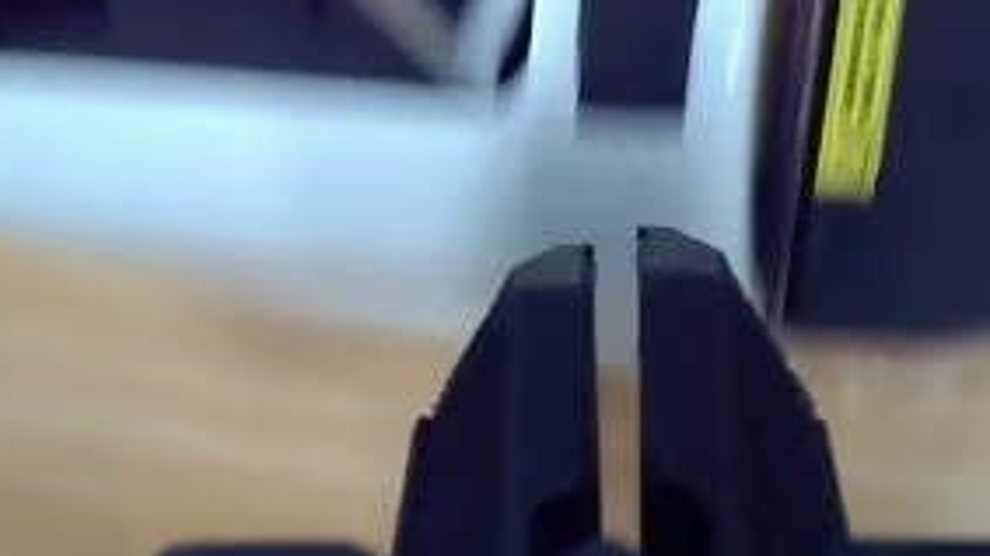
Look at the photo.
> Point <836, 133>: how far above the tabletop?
16.9 centimeters.
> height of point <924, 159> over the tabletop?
16.9 centimeters.
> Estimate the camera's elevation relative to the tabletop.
38.8 centimeters.
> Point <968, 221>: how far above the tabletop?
16.8 centimeters.
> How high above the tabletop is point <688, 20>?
22.0 centimeters.
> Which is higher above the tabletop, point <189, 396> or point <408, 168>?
Point <408, 168>.
